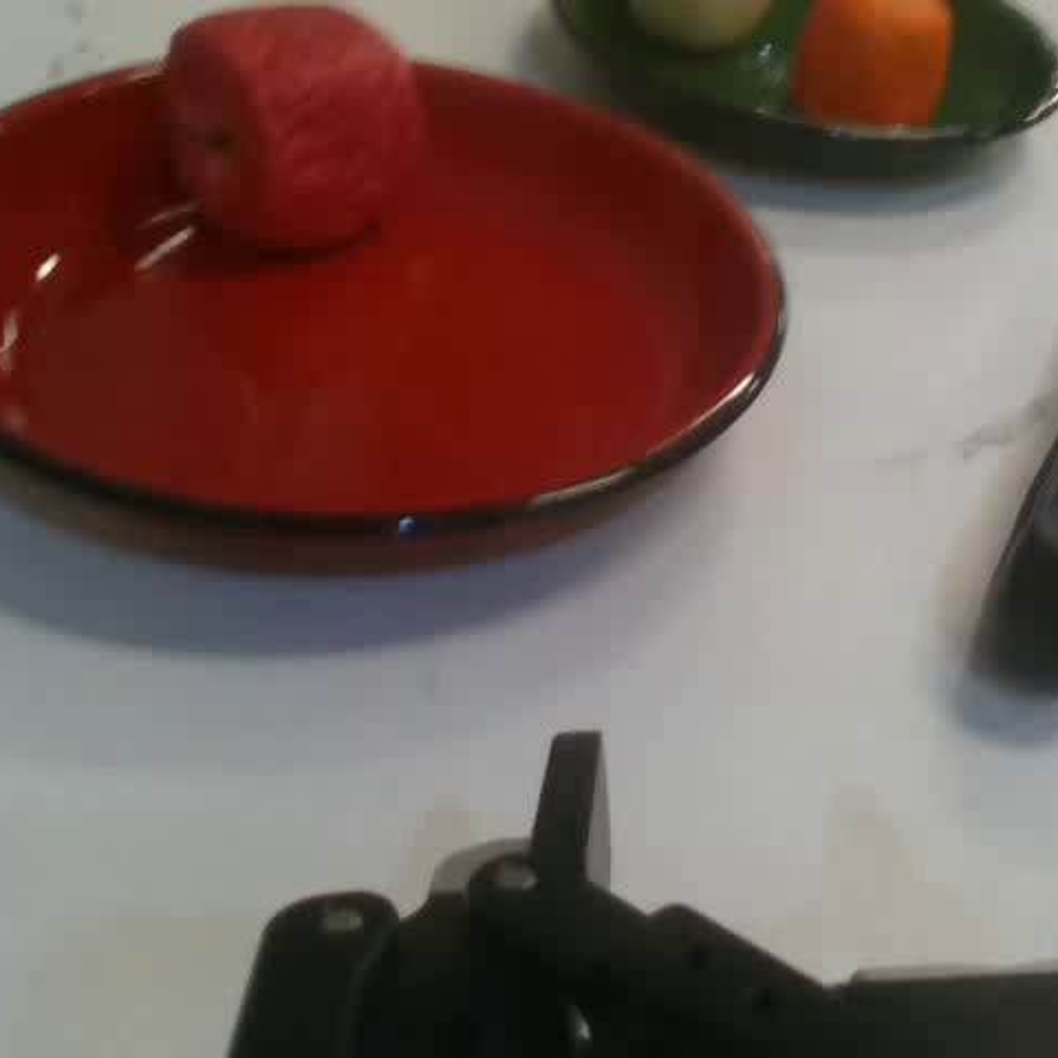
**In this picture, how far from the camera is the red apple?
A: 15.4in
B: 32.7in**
A

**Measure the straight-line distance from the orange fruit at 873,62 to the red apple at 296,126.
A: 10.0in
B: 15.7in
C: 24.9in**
A

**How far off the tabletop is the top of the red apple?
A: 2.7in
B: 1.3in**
A

